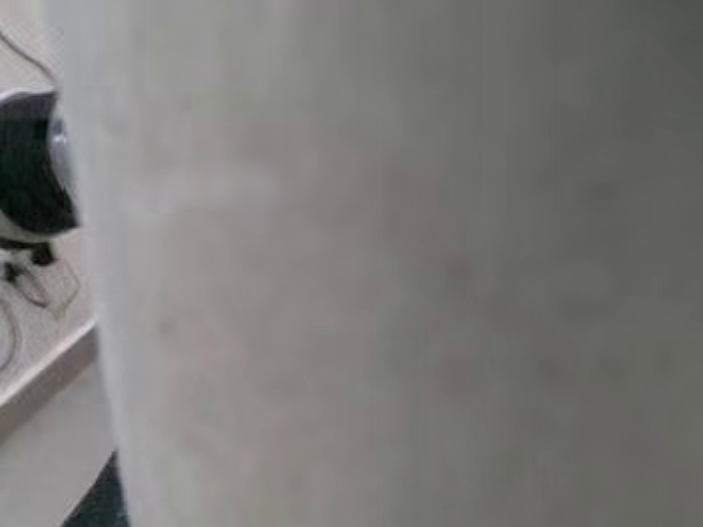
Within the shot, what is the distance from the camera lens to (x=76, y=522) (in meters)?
0.077

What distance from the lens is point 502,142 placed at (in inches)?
1.71

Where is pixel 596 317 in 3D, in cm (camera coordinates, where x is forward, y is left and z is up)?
(4.6, -1.4, -0.3)

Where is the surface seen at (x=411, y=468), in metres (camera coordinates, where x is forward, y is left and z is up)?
(0.051, -0.004, -0.013)

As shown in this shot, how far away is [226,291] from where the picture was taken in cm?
5.0

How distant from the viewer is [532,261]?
1.78 inches

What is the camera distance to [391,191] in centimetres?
4.5

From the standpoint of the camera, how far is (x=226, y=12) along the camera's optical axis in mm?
45

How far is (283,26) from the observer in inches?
1.72

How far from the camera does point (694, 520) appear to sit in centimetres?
5.1

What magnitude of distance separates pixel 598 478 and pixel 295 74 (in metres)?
0.030

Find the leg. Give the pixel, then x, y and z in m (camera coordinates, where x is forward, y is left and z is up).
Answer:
[480,311], at (0.046, -0.007, -0.003)

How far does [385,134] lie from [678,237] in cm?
1.7
